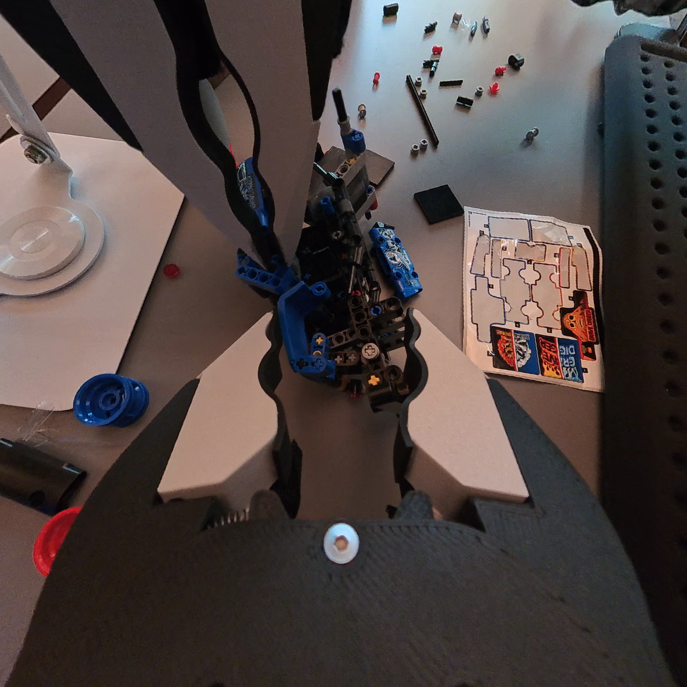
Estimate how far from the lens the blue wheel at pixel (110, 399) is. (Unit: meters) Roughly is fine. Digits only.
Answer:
0.18
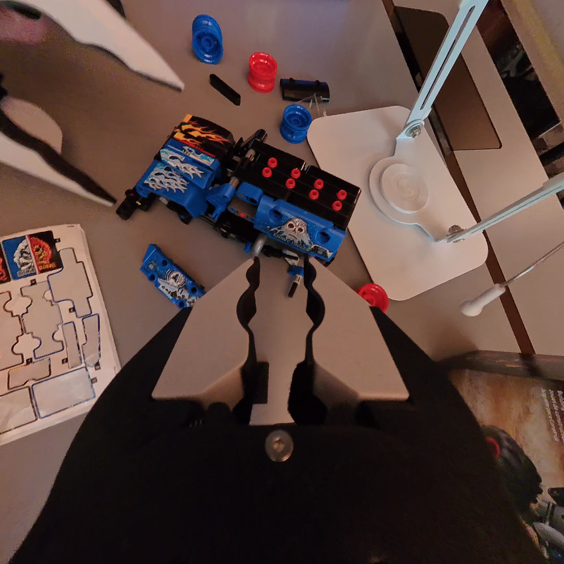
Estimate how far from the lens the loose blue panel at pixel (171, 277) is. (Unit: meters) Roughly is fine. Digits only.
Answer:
0.19
